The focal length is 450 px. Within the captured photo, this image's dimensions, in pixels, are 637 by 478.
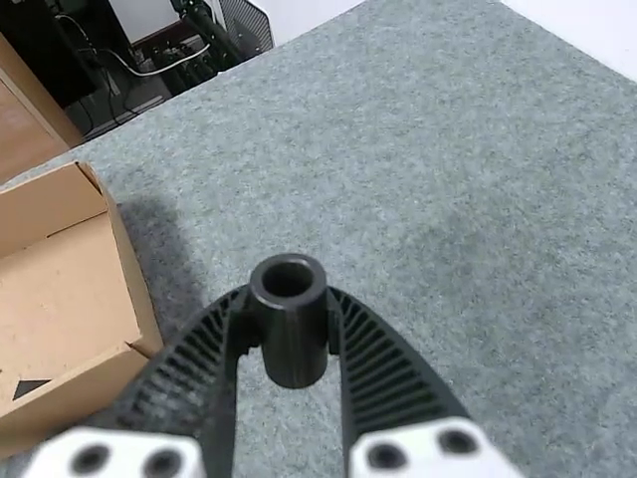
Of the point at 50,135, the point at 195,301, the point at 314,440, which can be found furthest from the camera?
the point at 50,135

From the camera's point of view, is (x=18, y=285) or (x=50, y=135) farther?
(x=50, y=135)

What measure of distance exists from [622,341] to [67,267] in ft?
1.41

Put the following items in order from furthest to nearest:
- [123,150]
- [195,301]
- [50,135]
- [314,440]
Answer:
[50,135] → [123,150] → [195,301] → [314,440]

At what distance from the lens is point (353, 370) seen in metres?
0.10

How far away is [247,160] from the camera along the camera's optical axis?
0.43m

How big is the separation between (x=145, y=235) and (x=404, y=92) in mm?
284

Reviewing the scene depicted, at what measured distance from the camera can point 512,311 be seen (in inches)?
12.96

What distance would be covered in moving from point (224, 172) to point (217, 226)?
0.06 meters

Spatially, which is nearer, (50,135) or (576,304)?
(576,304)

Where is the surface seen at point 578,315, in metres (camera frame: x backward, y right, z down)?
(-0.322, 0.189, 0.058)

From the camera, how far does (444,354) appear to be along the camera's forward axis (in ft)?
1.05

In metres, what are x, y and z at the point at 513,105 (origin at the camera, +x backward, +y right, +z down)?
(-0.425, 0.188, -0.120)

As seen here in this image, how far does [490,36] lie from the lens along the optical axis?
18.60 inches

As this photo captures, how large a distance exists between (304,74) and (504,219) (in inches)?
10.12

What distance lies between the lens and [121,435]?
0.254ft

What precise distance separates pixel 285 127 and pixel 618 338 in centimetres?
32.6

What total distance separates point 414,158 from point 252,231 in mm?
160

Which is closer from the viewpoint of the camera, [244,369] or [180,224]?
[244,369]

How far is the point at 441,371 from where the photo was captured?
0.31 metres

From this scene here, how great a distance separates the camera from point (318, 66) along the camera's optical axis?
1.601 ft

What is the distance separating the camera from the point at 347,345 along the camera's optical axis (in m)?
0.11

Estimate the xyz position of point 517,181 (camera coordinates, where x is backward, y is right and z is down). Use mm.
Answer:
(-384, 173, -44)
